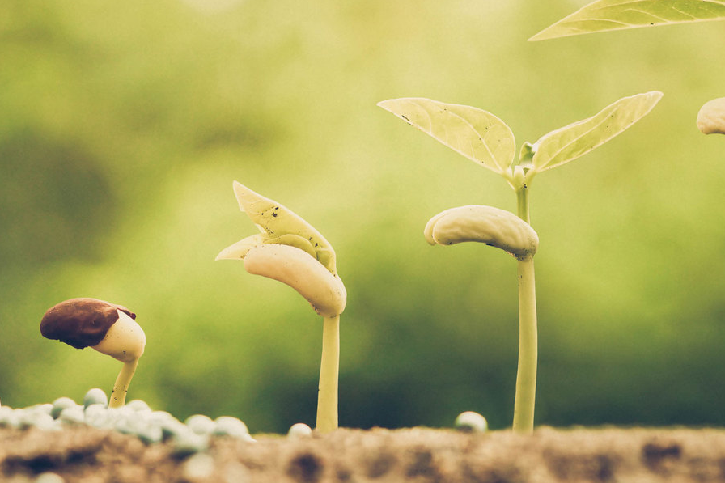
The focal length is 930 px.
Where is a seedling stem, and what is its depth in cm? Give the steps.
Pixel: (527, 336)
Opposite edges: (523, 184), (523, 430)
Size in the image = 430 - 184 = 246 px
Real size ≈ 4.2 cm
Depth = focal length · real size / size in the image = 930 · 4.2 / 246 = 15.9 cm
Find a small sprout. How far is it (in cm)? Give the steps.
Pixel: (298, 273)
Opposite edges: (245, 186), (335, 429)
Size in the image = √((335 - 245)² + (429 - 186)²) = 259 px
Real size ≈ 4.7 cm
Depth = focal length · real size / size in the image = 930 · 4.7 / 259 = 16.9 cm
